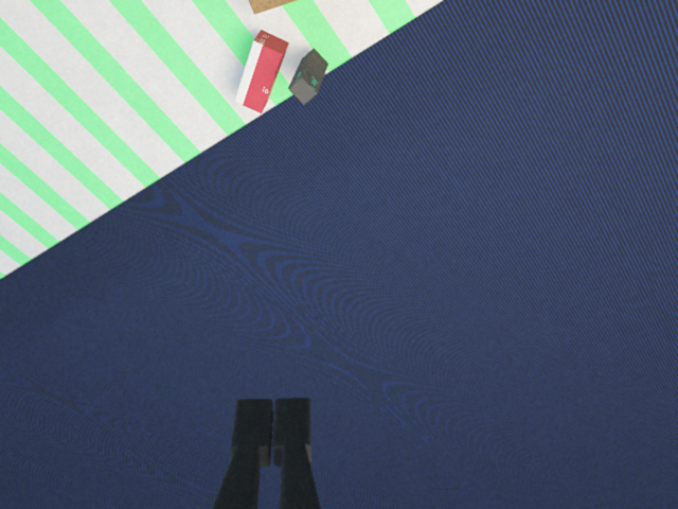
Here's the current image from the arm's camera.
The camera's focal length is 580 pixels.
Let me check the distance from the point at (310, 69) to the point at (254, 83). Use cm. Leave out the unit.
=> 5.2
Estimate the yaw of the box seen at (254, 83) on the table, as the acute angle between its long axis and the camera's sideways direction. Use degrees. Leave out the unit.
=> 67
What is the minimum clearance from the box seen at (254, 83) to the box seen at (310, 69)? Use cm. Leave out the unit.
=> 1.4
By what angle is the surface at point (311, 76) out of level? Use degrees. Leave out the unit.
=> 90
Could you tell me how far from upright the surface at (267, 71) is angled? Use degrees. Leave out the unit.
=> 90
